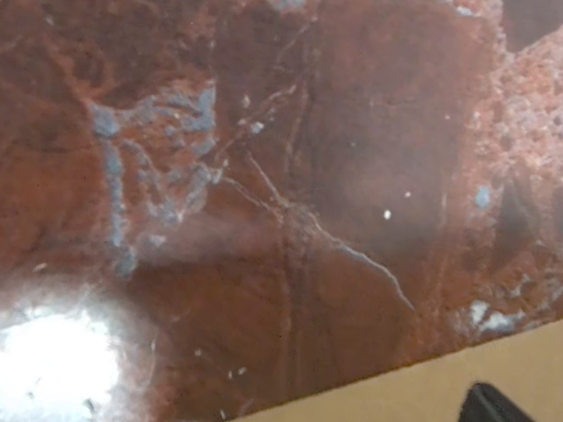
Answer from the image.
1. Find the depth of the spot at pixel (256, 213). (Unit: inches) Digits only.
4.4
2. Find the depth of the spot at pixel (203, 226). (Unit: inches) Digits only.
4.2
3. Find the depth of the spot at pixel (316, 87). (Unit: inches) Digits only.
4.2
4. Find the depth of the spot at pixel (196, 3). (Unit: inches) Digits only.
3.5
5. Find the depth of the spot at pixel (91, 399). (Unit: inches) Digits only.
4.3
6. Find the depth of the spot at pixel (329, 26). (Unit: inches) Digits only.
4.0
